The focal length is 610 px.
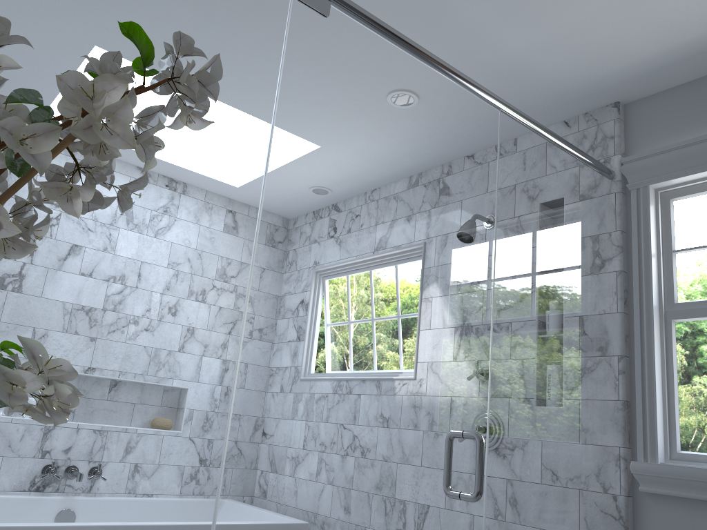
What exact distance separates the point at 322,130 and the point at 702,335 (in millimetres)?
11361

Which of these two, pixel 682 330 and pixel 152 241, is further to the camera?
pixel 682 330

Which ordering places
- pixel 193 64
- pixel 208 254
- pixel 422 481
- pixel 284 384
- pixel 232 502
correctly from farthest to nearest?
pixel 208 254
pixel 284 384
pixel 232 502
pixel 422 481
pixel 193 64

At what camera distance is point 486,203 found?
5824 millimetres

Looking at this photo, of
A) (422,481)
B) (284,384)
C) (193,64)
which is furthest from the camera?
(284,384)

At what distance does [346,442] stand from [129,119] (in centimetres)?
430

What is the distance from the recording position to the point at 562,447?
14.7 feet

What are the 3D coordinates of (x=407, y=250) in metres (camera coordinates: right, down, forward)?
(0.50, -0.14, 5.70)

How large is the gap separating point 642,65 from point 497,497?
300 cm

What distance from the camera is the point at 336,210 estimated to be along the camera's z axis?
627cm

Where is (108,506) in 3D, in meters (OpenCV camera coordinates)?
(-1.77, 1.74, 4.41)

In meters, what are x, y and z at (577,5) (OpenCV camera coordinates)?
(0.74, -0.85, 2.01)

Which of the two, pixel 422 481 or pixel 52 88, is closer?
pixel 422 481

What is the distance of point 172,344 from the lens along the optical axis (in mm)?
5312

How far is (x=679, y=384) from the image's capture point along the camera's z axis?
43.6 feet

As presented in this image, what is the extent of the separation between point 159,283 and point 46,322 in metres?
0.97

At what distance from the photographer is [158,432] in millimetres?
4873

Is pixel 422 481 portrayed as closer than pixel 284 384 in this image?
Yes

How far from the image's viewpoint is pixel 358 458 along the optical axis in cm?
457

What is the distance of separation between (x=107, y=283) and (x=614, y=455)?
4378 mm

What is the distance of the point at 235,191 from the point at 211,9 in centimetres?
172

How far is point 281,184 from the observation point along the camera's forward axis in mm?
6143

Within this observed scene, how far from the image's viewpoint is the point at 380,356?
528 centimetres
